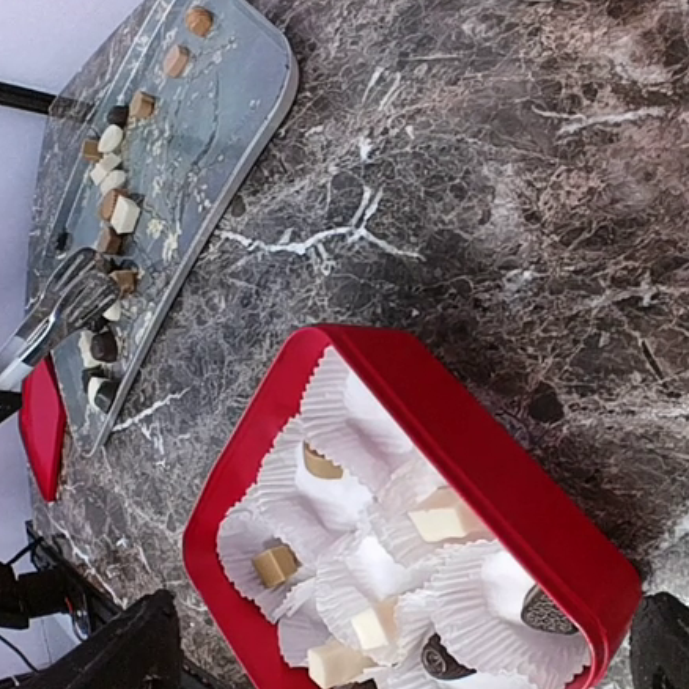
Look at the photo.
Which half of the picture (right or left) would you mask so that the part of the tray seen at (189, 154) disappears? Format: JSON
=> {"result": "left"}
Swinging the camera right or left would put the red box seen at (581, 570) farther from the centre of view. Which is it? Format: JSON
=> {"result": "left"}
